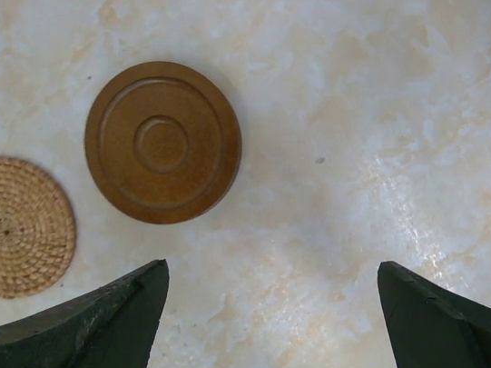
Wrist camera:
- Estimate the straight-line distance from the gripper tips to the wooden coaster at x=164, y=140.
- Distance from the claw tips to the wooden coaster at x=164, y=140 is estimated at 14 centimeters.
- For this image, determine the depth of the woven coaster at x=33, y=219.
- The camera is separated from the woven coaster at x=33, y=219 by 26 centimeters.
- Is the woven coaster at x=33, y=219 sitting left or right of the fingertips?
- In this image, the woven coaster at x=33, y=219 sits on the gripper's left.
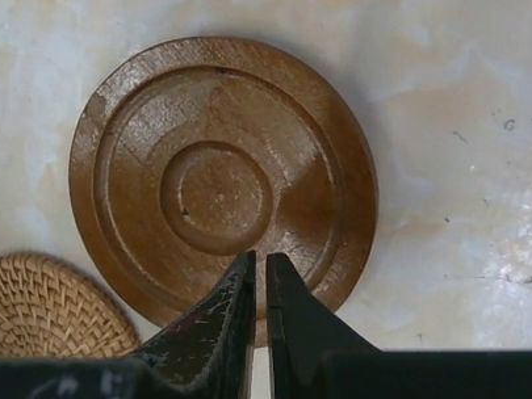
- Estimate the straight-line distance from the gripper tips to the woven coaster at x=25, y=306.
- Distance from the claw tips to the woven coaster at x=25, y=306 is estimated at 12 centimeters.
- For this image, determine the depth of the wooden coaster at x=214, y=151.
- The camera is separated from the wooden coaster at x=214, y=151 by 17 centimeters.
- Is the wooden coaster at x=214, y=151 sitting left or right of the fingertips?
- In this image, the wooden coaster at x=214, y=151 sits on the gripper's left.
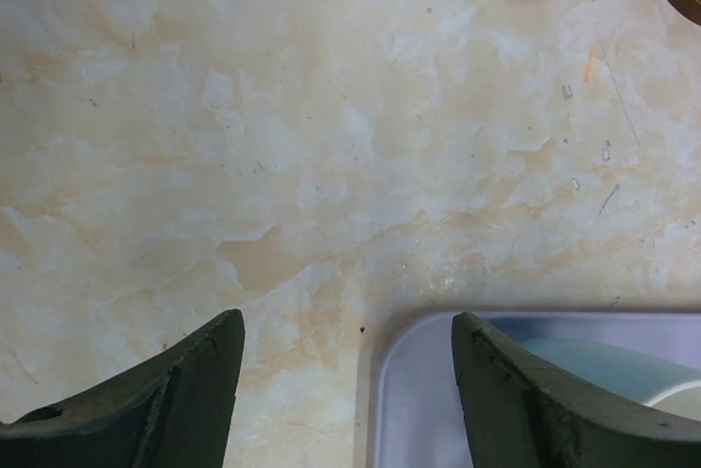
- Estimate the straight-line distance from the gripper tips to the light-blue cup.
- Distance from the claw tips to the light-blue cup is estimated at 10 centimeters.
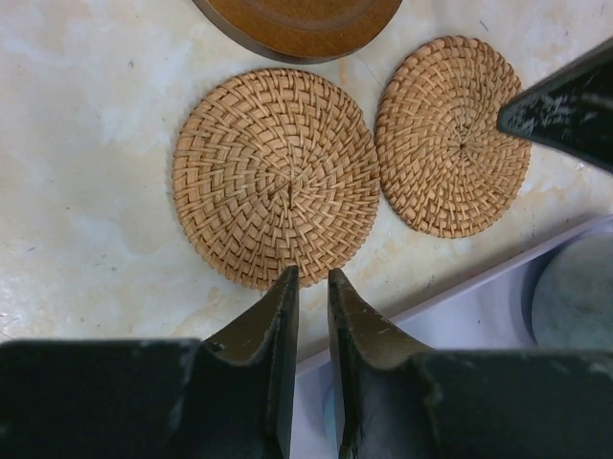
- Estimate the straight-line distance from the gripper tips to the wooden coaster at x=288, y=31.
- Distance from the claw tips to the wooden coaster at x=288, y=31 is estimated at 10 centimeters.
